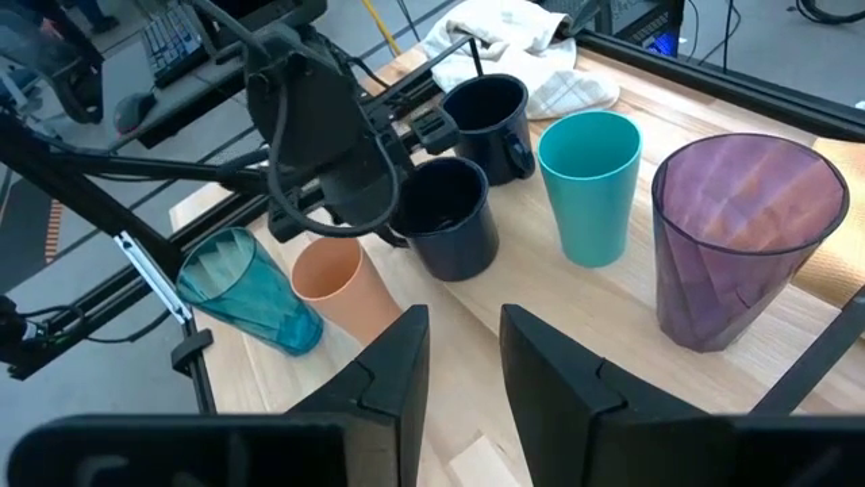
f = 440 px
**Question:** Which direction in the picture, left or right, would the navy mug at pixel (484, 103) travel if it were pushed directly away from the gripper?
[A] right
[B] left
**Answer:** [A]

**Question:** Is it false that the teal cup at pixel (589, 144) sits right of the photo's centre?
[A] no
[B] yes
**Answer:** [A]

**Question:** Would a person facing the camera see the navy mug to the right of the teal tumbler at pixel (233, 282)?
[A] yes
[B] no
**Answer:** [B]

**Question:** Suppose someone exchanges the positions of the handle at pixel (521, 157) and the teal tumbler; where would the teal tumbler sit relative to the handle in the photo, left or right?
[A] right
[B] left
**Answer:** [A]

**Question:** Reading the photo row by row from the top, which of the teal tumbler or the teal cup would you reach first?
[A] the teal tumbler
[B] the teal cup
**Answer:** [B]

**Question:** On which side should I place a label so it stays clear of the teal cup, left or right?
[A] left
[B] right
**Answer:** [A]

